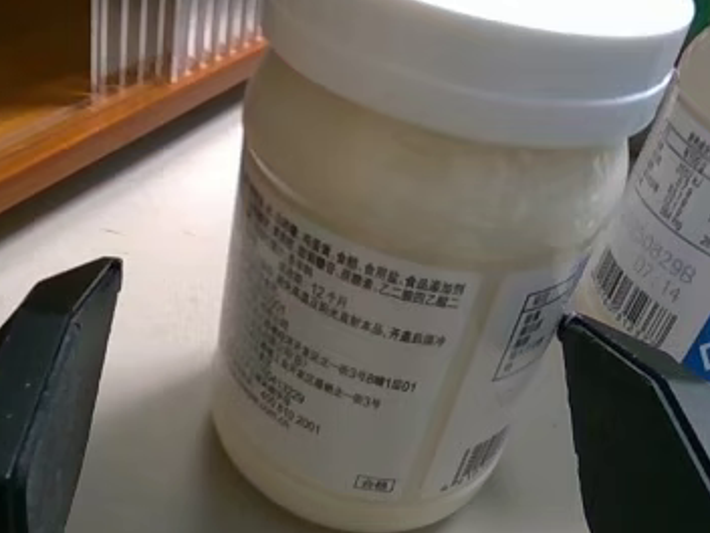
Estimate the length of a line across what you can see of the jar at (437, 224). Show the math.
Real size: about 5.1 cm
Edges: (242, 170), (582, 264)
Size in pixels = sqrt((582 - 242)^2 + (264 - 170)^2) = 353 px
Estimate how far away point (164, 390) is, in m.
0.166
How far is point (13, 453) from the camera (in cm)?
7.1
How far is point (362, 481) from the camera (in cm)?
13.0
